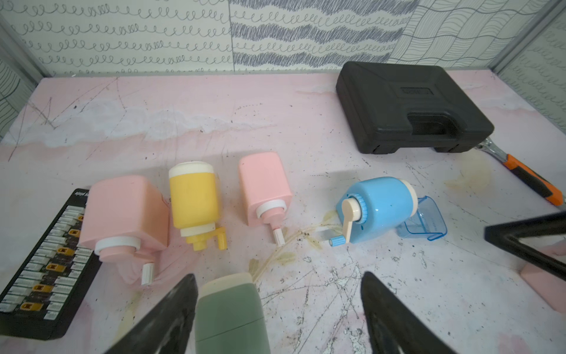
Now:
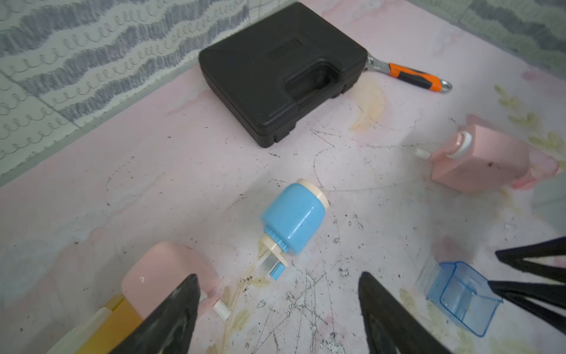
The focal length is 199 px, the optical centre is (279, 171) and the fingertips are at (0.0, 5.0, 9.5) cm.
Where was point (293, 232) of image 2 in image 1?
[381, 208]
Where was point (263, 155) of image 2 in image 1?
[357, 157]
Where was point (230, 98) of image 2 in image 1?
[357, 100]
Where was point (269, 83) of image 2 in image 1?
[395, 105]
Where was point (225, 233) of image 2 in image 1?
[302, 190]
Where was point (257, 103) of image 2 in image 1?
[379, 113]
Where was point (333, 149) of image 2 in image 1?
[421, 188]
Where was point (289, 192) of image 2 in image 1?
[387, 179]
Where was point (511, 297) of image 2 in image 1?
out of view
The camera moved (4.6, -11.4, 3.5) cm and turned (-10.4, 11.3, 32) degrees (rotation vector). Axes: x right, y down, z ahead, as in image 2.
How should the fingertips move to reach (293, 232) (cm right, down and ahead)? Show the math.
In image 1: (381, 208)
Lens distortion: small
Corrected for the turn = (381, 208) rotated by (10.4, -11.3, -32) degrees = (332, 127)
Disparity in y = 127 - 232 = -105 px
Pixels from centre = 127 - 171 = -44 px
Depth = (focal length * move down - pixels from centre * move ahead) / disparity = (199 * (-11.4) - (-44) * 3.5) / (-105) = (-2268.6 - (-154)) / (-105) = -2114.6 / (-105) = 20.1 cm
Right of the camera: about 1.5 cm
Down from the camera: about 5.8 cm
From the fingertips = (right, down, depth) - fingertips = (1.5, 5.8, 20.1) - (0.0, 5.0, 9.5) = (1.5, 0.8, 10.6) cm
Between the fingers? no
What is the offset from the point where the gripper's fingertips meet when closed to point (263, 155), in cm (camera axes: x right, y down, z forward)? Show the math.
In image 1: (357, 157)
Lens distortion: small
Corrected for the turn = (357, 157) rotated by (10.4, -11.3, -32) degrees = (290, 94)
Disparity in y = 94 - 155 = -61 px
Pixels from centre = 94 - 171 = -77 px
Depth = (focal length * move down - pixels from centre * move ahead) / disparity = (199 * (-11.4) - (-77) * 3.5) / (-61) = (-2268.6 - (-269.5)) / (-61) = -1999.1 / (-61) = 32.8 cm
Right of the camera = (x - centre x) * depth / focal length = (263 - 279) * 32.8 / 199 = -2.6 cm
Down from the camera = (y - centre y) * depth / focal length = (155 - 171) * 32.8 / 199 = -2.6 cm
From the fingertips = (right, down, depth) - fingertips = (-2.6, -2.6, 32.8) - (0.0, 5.0, 9.5) = (-2.6, -7.6, 23.3) cm
Between the fingers? no
